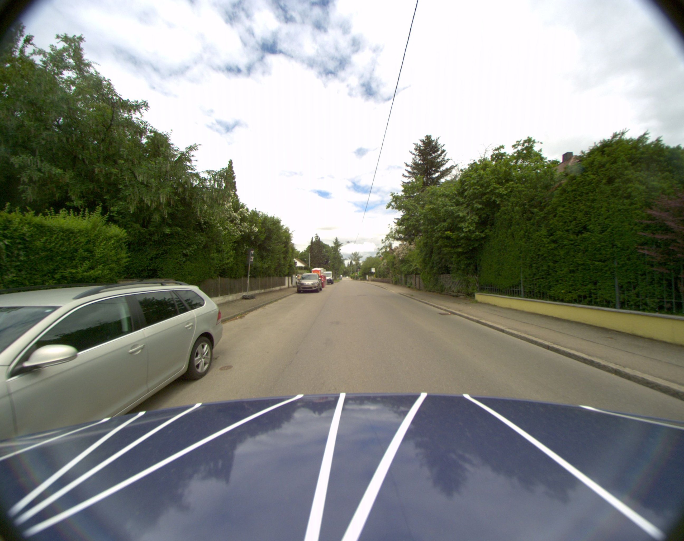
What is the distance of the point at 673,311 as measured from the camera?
14.9 ft

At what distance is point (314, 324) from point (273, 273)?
13.5 metres

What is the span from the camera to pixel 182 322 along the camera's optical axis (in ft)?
11.5

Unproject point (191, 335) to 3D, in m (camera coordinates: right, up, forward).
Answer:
(-2.23, -0.91, 3.53)

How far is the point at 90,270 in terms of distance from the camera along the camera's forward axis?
5474mm

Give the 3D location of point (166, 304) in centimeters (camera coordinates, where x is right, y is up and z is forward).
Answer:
(-246, -43, 333)

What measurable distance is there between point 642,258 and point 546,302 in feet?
10.4

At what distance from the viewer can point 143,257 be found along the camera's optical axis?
794cm

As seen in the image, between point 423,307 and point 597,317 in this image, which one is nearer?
point 597,317

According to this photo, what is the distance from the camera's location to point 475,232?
34.5 feet

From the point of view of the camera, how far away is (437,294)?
15326 millimetres

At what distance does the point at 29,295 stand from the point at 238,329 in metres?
4.21

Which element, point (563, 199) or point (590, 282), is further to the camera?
point (563, 199)

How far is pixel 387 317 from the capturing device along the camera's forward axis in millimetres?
8640

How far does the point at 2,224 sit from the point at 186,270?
4.60 m

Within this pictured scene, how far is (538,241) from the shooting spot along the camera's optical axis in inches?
289

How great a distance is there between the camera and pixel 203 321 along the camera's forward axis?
394 cm

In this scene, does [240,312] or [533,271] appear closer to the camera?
[533,271]

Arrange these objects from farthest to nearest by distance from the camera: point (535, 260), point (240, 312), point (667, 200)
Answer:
point (240, 312) > point (535, 260) > point (667, 200)

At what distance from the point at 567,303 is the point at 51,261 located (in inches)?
477

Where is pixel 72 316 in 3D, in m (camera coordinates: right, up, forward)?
(-2.48, -0.40, 2.20)

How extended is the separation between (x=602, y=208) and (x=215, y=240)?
12284 millimetres

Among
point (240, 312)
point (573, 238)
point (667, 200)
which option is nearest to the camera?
point (667, 200)
